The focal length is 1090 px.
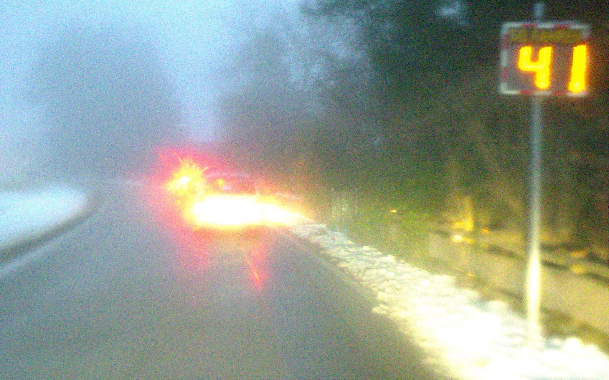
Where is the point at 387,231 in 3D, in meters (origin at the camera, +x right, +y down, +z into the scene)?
(1.58, 0.84, 20.27)

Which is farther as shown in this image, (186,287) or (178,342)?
(186,287)

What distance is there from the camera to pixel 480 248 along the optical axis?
42.0 ft

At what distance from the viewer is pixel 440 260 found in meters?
15.5

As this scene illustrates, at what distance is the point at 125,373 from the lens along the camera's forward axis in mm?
8220

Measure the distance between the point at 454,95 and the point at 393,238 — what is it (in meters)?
8.14

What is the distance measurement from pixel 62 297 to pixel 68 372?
4719 mm

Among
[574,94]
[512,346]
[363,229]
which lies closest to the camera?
[574,94]

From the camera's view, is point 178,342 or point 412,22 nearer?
point 178,342

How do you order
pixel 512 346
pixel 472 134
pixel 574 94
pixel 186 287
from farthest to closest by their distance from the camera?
pixel 186 287 → pixel 472 134 → pixel 512 346 → pixel 574 94

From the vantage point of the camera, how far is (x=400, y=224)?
18.7 m

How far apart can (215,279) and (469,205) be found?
3586 millimetres

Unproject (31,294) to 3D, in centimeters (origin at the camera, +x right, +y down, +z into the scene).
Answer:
(-321, 128, 1290)

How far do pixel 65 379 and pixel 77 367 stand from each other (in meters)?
0.46

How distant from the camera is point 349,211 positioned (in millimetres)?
24830

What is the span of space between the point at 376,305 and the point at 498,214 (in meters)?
1.75

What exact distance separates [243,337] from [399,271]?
19.3 feet

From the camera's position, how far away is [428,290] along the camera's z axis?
13.5 meters

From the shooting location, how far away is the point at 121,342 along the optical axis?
955 centimetres

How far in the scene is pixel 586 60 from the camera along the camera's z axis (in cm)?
827

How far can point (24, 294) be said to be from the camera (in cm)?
1321

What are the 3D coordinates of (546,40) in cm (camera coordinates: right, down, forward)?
(186, -110, 829)
